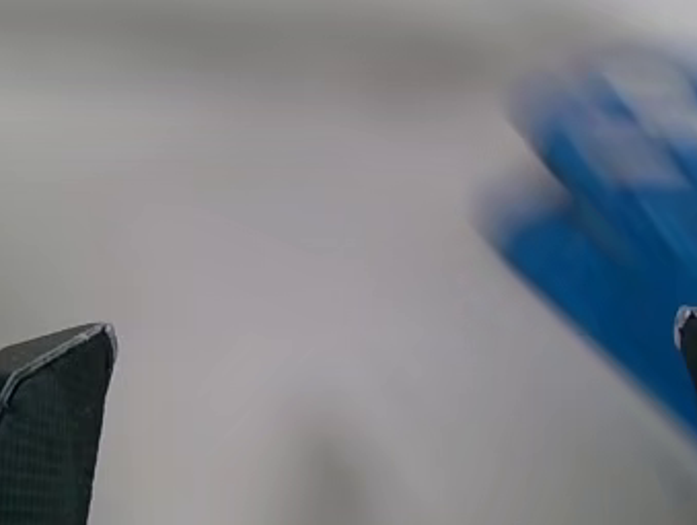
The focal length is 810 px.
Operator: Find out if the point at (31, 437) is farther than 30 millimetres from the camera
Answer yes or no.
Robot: yes
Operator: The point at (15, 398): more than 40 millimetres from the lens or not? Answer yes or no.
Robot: yes
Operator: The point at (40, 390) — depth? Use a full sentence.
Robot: Judging by eye, the point at (40, 390) is 75 millimetres from the camera.
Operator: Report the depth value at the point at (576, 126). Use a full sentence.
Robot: Judging by eye, the point at (576, 126) is 242 millimetres from the camera.
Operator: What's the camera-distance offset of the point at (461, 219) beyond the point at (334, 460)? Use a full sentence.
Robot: How much farther the point at (461, 219) is than the point at (334, 460) from the camera: 76 millimetres.
